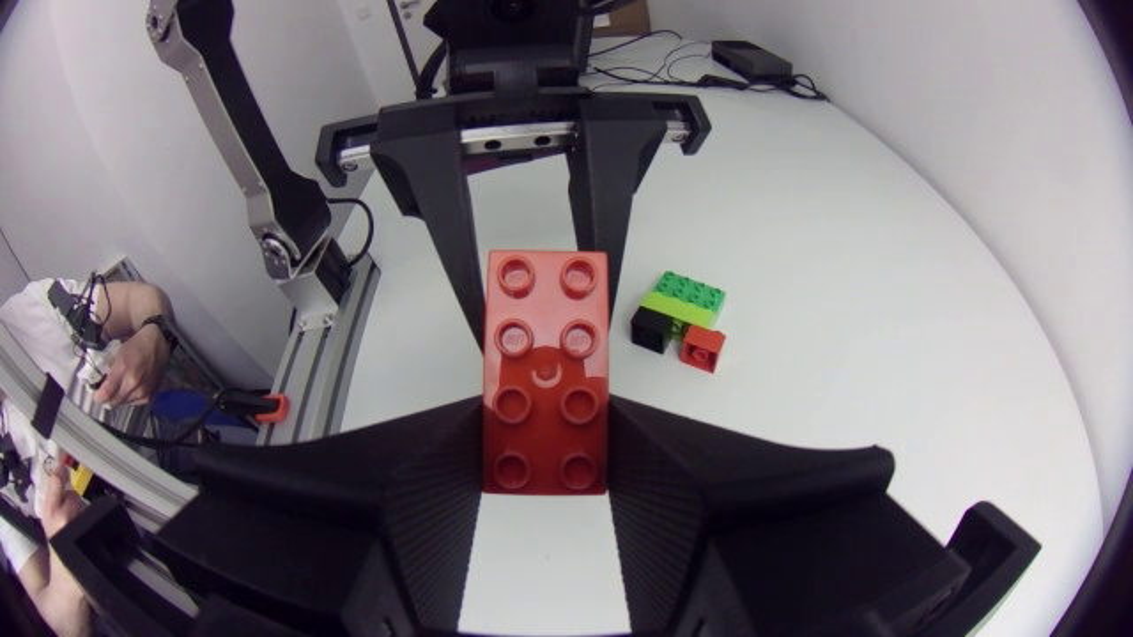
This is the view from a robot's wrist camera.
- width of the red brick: 1.2 in
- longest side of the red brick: 2.4 in
